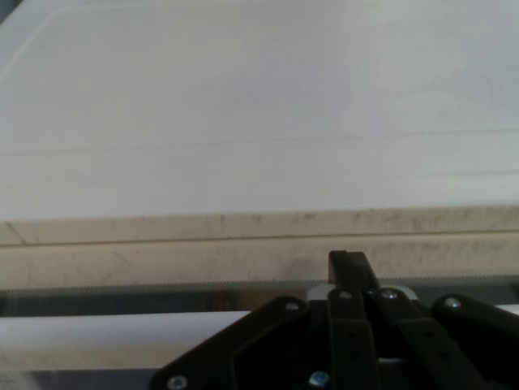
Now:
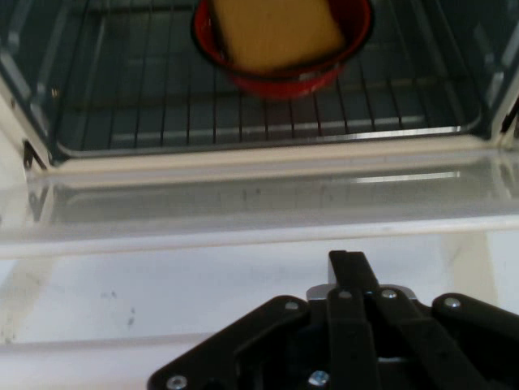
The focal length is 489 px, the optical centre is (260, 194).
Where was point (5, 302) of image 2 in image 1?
out of view
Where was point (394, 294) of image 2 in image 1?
on the gripper
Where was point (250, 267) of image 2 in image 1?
out of view
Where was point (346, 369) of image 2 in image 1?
on the gripper
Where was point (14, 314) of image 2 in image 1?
out of view
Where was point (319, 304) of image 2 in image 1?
on the gripper
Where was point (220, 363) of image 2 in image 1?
on the gripper
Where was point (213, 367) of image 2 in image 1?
on the gripper
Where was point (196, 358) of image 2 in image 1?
on the gripper
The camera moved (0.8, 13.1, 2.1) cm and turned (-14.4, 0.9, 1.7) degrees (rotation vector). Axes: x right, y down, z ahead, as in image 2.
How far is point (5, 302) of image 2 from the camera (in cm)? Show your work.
Match in image 1: out of view, so can't triangulate
Depth ≈ 38.9 cm
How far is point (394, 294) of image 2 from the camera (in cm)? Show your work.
Match in image 1: it moves with the camera, so can't triangulate
Depth ≈ 13.9 cm
